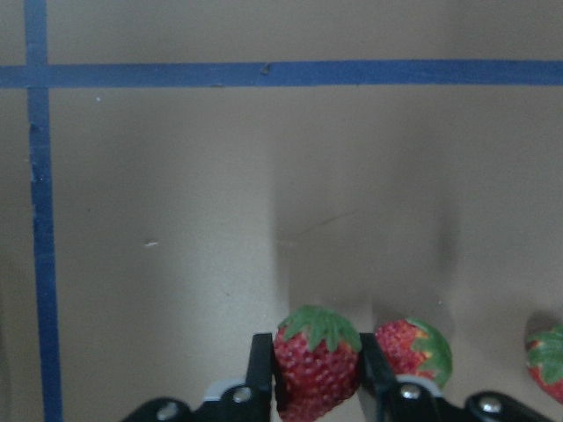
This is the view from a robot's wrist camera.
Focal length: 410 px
[request] In gripper coordinates, how is the strawberry at column 318, row 345 offset from the fingertips, in inches? Reply in plain English.
[reply] It's 0.0 inches to the right, 0.5 inches up and 0.7 inches back.
